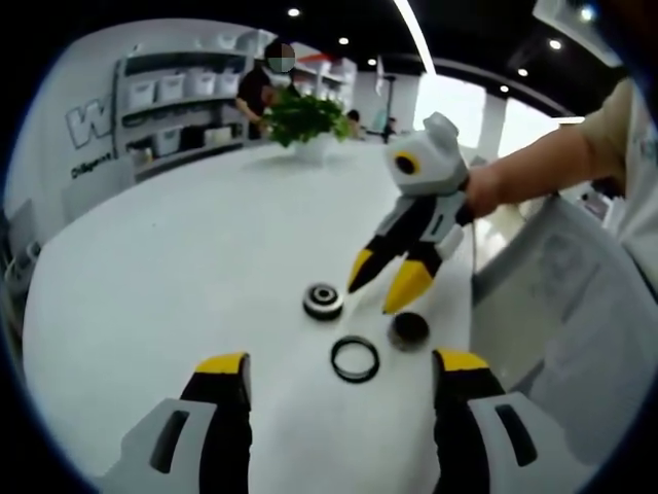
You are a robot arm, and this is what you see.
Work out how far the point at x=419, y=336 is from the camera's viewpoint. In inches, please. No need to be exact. 7 inches
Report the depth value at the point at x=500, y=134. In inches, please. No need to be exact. 131 inches
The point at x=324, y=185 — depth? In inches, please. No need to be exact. 23 inches
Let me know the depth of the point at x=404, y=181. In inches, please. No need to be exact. 8 inches
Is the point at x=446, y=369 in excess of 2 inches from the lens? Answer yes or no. Yes
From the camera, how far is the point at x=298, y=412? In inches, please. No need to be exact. 6 inches
